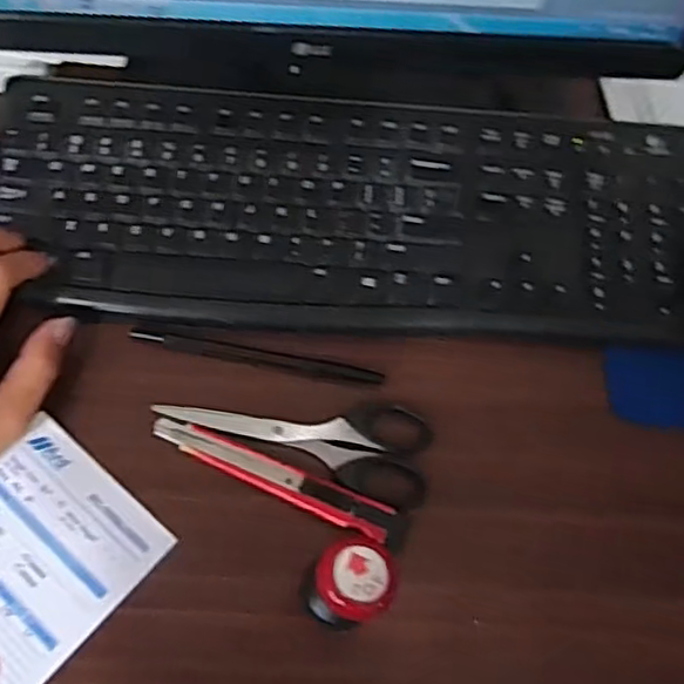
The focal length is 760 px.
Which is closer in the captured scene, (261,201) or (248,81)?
(261,201)

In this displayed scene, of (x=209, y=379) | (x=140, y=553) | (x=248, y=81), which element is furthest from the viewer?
(x=248, y=81)

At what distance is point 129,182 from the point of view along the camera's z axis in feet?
1.469

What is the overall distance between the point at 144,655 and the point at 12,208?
263mm

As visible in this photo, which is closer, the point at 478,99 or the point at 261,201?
the point at 261,201

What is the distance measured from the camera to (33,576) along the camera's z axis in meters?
0.373

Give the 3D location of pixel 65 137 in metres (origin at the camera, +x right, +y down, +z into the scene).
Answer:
(-0.171, -0.126, 0.452)

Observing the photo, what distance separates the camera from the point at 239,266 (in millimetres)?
445

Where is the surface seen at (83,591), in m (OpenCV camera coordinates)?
(-0.133, 0.128, 0.375)

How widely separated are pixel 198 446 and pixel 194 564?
63mm

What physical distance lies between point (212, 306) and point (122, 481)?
0.371 feet

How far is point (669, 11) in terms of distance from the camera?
0.431 meters

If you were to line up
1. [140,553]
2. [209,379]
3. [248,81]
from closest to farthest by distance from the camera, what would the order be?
[140,553]
[209,379]
[248,81]

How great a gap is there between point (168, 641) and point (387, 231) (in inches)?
10.35

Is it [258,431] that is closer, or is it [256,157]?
[258,431]

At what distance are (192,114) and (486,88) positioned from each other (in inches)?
8.98

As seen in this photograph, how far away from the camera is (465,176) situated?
1.574 ft

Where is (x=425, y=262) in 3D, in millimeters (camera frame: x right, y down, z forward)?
(47, -47, 459)

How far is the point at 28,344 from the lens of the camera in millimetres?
385

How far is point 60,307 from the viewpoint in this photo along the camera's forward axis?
1.400ft

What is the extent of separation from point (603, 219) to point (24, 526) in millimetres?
380

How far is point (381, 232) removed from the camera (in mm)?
461

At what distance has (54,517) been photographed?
0.388 meters
